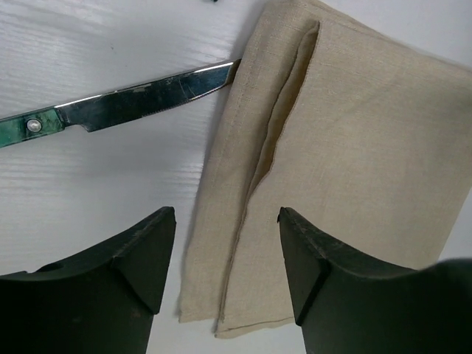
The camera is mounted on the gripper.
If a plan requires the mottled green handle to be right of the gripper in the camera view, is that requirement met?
no

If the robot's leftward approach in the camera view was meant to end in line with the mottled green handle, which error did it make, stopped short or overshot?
stopped short

